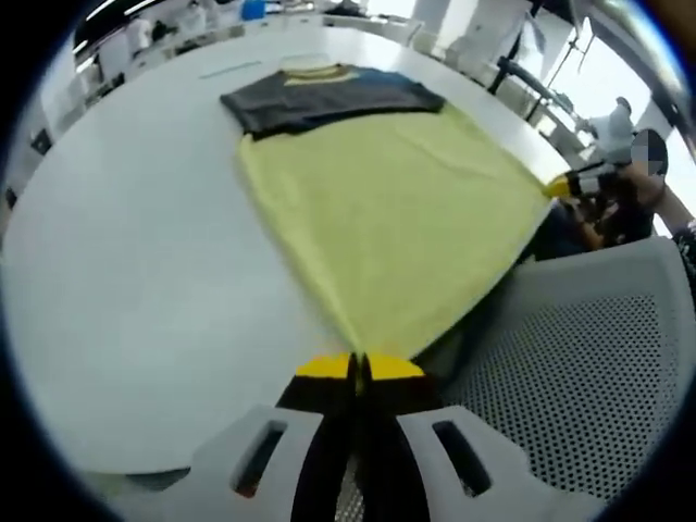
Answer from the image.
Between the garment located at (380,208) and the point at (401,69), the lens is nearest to the garment located at (380,208).
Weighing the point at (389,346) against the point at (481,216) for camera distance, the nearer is the point at (389,346).
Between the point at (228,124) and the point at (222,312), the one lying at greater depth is the point at (228,124).
